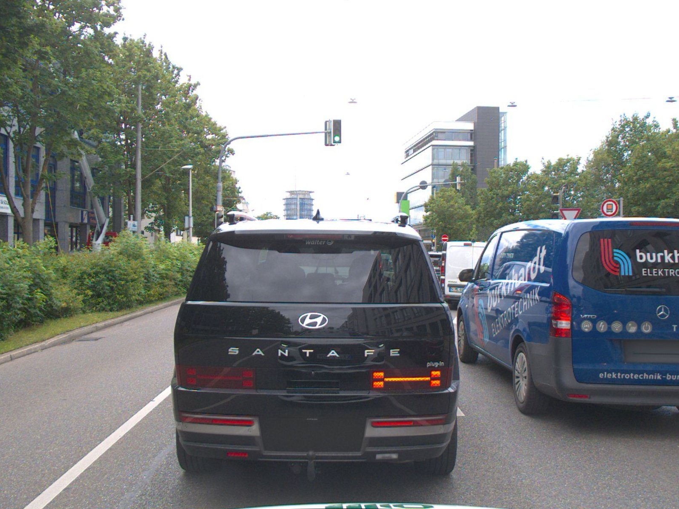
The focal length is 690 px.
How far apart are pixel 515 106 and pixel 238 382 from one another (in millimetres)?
37332

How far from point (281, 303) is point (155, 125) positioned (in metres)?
39.4

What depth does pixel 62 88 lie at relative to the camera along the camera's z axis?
80.0 feet

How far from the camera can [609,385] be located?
224 inches

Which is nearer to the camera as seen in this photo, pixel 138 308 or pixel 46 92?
pixel 138 308

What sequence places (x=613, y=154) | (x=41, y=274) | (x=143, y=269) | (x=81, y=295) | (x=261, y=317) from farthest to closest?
1. (x=613, y=154)
2. (x=143, y=269)
3. (x=81, y=295)
4. (x=41, y=274)
5. (x=261, y=317)

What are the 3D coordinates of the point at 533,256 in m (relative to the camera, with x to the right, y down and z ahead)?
(1.93, 0.02, 6.79)

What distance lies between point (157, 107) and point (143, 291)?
2833 centimetres

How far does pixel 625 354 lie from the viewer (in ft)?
18.7

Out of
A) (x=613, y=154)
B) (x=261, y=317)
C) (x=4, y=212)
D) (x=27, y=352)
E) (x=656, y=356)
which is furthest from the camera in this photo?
(x=613, y=154)

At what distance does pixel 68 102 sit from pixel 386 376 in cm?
2522

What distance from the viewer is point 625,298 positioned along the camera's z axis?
222 inches

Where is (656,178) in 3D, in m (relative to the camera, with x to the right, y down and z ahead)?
(21.38, -4.89, 46.02)

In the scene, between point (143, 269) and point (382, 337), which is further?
point (143, 269)

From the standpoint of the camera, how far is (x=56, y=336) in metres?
12.5

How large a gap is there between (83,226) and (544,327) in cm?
4288

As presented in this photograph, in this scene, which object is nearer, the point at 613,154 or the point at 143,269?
the point at 143,269

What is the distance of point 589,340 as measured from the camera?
5685 mm

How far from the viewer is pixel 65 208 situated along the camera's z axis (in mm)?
41167

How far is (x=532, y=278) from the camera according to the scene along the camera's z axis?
6796 millimetres

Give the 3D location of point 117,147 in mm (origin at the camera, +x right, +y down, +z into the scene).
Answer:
(-14192, -6539, 43939)

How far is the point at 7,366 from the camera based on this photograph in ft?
33.0

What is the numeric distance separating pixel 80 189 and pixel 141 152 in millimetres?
6619
